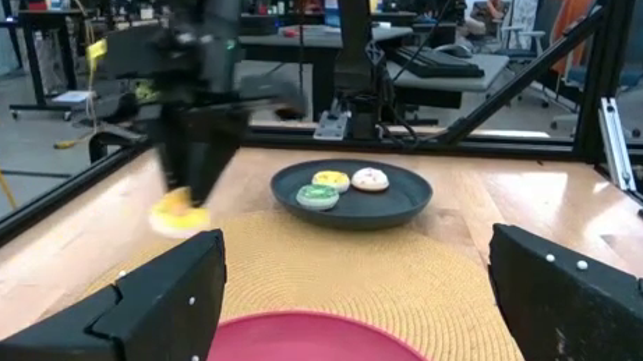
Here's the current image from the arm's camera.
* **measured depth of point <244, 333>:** 33 cm
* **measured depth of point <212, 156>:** 35 cm
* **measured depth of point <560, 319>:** 8 cm
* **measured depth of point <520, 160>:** 73 cm
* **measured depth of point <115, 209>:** 55 cm
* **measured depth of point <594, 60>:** 67 cm
